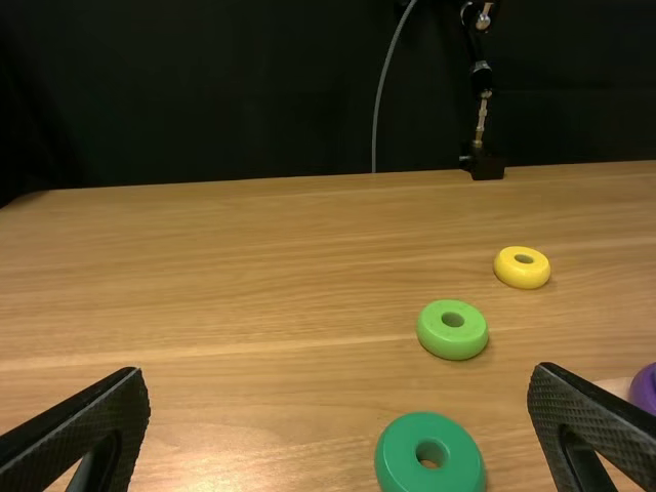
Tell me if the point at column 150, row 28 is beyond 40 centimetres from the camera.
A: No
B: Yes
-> B
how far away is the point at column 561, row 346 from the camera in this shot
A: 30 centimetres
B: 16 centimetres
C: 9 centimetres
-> A
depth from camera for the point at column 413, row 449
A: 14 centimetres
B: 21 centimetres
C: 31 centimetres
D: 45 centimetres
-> B
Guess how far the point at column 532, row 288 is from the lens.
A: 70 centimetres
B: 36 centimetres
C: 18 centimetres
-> B
